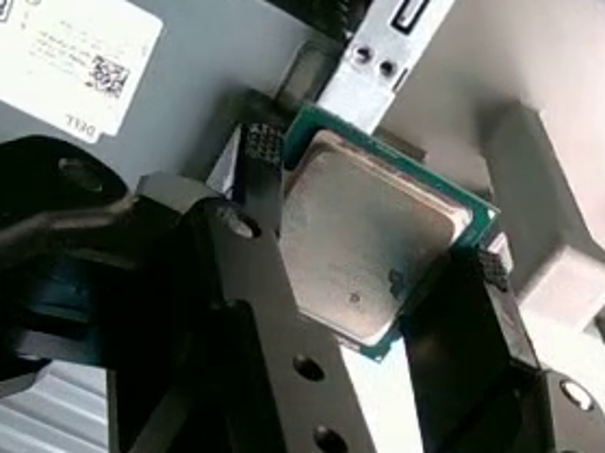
the surface at (x=358, y=61) observed depth (cm): 22
farther from viewpoint the surface at (x=445, y=447) vs the surface at (x=139, y=79): surface at (x=139, y=79)
spatial distance the surface at (x=506, y=417) to the surface at (x=358, y=61) (cm): 12
camera depth of the surface at (x=248, y=115) (cm): 24
depth order the surface at (x=168, y=124) vs the surface at (x=506, y=417) - farther: surface at (x=168, y=124)
the surface at (x=445, y=447) distance from the surface at (x=248, y=115) (cm): 13
estimated 3D distance, the surface at (x=168, y=124) to the surface at (x=374, y=35) (cm): 7
the surface at (x=374, y=35) camera distance (cm): 22
